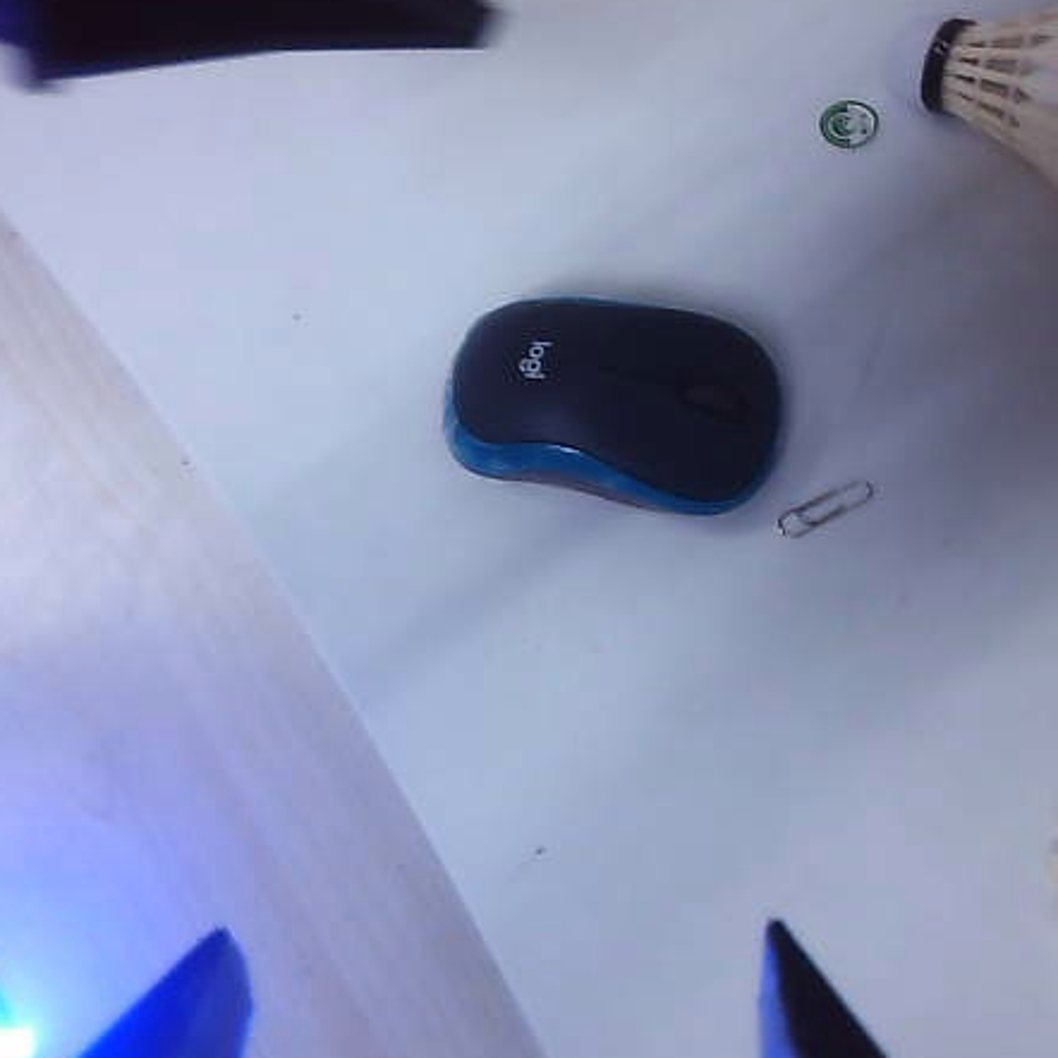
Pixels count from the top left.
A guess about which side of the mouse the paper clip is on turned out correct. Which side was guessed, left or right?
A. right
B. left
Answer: A
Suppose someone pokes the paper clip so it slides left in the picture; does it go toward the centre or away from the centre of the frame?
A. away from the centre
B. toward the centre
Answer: B
